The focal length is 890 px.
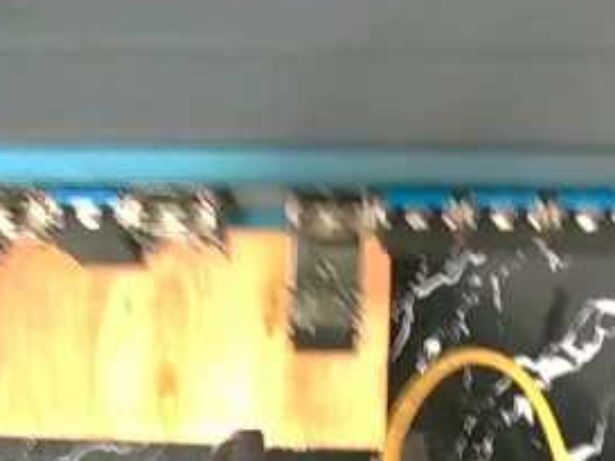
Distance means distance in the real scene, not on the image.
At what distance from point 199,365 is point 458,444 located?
0.138m

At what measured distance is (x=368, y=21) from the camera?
0.146 meters

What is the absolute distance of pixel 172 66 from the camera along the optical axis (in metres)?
0.144

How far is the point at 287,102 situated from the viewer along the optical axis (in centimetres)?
14.3

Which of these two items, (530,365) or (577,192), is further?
(530,365)

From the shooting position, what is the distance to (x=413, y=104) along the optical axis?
14.2 centimetres

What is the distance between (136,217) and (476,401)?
336mm

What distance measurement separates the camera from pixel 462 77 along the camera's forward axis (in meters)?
0.144

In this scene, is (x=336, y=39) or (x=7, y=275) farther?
(x=7, y=275)

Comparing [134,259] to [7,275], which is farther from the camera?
[7,275]

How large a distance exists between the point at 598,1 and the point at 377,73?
0.126 feet

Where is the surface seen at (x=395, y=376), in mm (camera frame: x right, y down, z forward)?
(46, 76, 451)

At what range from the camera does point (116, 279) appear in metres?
0.446

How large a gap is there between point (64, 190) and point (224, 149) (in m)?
0.028

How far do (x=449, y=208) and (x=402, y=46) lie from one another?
2.7 centimetres

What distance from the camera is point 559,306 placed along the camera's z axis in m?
0.463

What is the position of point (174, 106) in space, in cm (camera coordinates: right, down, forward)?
(-2.1, -1.9, 14.3)

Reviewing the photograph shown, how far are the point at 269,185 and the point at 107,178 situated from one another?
2.5 cm

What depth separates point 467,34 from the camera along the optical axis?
0.145 metres

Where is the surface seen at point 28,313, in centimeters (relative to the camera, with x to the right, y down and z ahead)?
(-13.8, 4.2, 44.1)

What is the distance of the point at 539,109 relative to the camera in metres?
0.142
